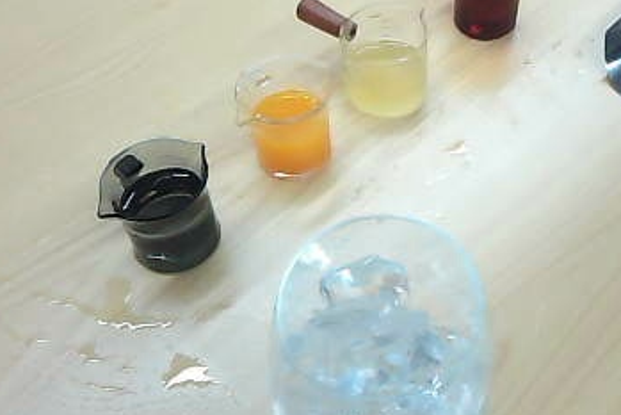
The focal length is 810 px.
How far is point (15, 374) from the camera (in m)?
0.442
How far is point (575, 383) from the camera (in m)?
0.444
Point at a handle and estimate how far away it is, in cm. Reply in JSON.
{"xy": [314, 13], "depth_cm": 57.7}
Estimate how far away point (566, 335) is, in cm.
46.2
